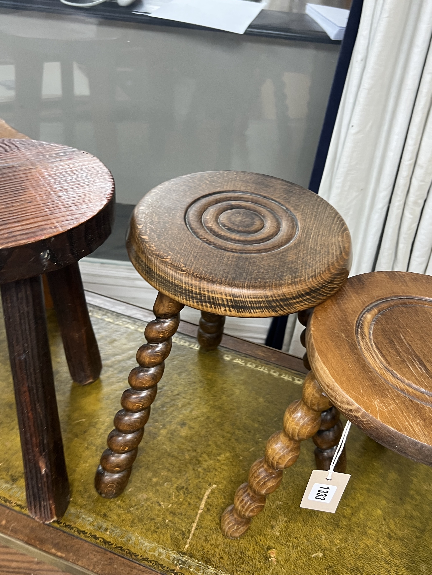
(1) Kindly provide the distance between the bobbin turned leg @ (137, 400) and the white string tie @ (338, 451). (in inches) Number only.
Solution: 10
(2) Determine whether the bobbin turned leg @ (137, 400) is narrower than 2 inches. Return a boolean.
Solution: True
